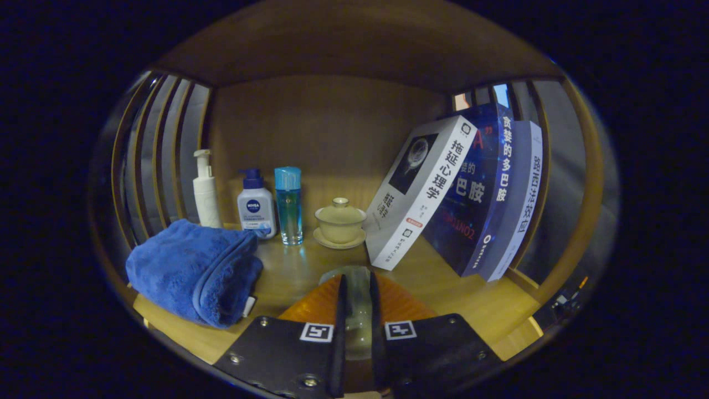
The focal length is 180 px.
In camera coordinates, the wooden countertop at x=476, y=302 has a depth of 0.153m.
The distance between the lens and the white pump bottle at x=205, y=192 is 0.217m.
As far as I can tell, the pale lidded tea bowl at x=339, y=220 is 0.257m from the camera.
Of the pair the blue cap at x=252, y=179 and the wooden back panel at x=321, y=127, the one farther out is the wooden back panel.
Out of the surface at x=462, y=136 and the surface at x=265, y=233, closest to the camera is the surface at x=462, y=136.
